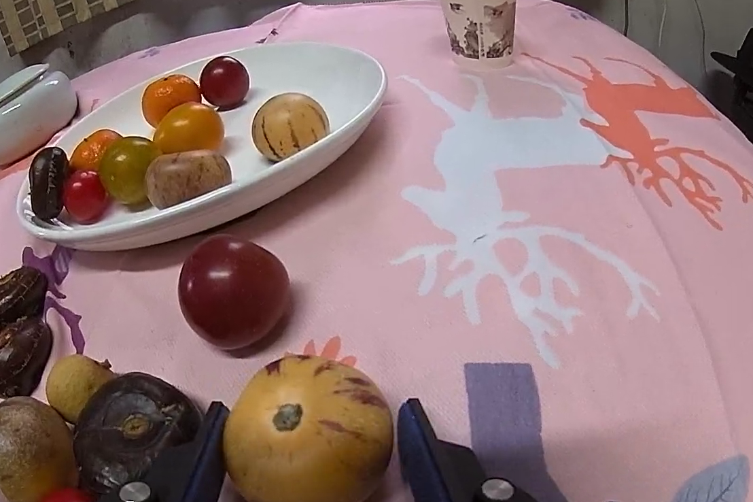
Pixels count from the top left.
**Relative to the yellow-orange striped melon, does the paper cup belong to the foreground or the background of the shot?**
the background

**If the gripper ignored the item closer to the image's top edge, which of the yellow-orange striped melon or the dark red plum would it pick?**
the yellow-orange striped melon

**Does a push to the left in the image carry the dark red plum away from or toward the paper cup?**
away from

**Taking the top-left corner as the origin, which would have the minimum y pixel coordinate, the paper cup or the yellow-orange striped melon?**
the paper cup

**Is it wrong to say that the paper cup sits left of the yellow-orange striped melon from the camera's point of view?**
yes

